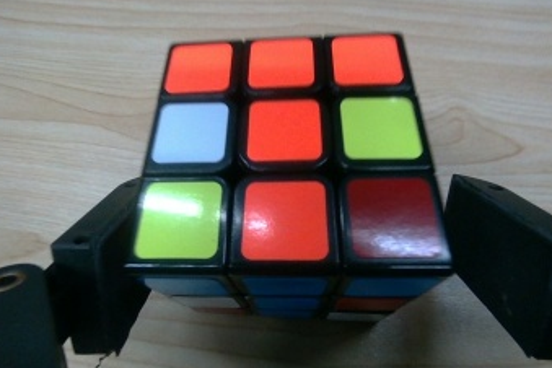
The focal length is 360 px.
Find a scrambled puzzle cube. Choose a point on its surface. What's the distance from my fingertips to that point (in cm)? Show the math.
Where the fingertips would meet: pixel (297, 197), depth ≈ 11.2 cm
Scrambled puzzle cube: pixel (292, 153), depth ≈ 6.0 cm
Ahead = object depth − fingertip depth = 6.0 − 11.2 = -5.2 cm
Right of the fingertips ≈ -0.5 cm
Down from the fingertips ≈ -1.0 cm
Straight-line distance = √(ahead² + right² + down²) = √((-5.2)² + (-0.5)² + (-1.0)²) = 5.3 cm
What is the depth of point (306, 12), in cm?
17.2
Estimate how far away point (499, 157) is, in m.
0.13
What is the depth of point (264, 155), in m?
0.06
